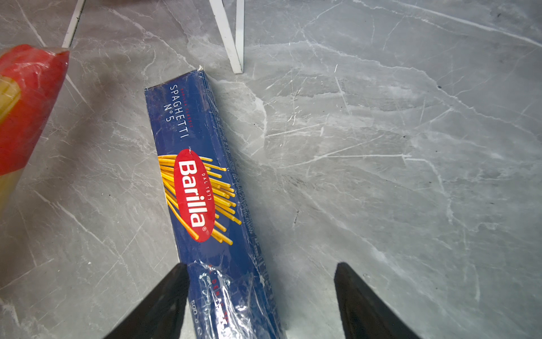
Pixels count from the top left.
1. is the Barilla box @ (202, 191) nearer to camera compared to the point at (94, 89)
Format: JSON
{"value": true}
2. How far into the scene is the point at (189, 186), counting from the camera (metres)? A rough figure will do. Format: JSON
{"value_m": 0.17}
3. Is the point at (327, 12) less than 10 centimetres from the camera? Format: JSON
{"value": false}
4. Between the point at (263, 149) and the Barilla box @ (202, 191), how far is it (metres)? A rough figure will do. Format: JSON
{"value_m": 0.08}
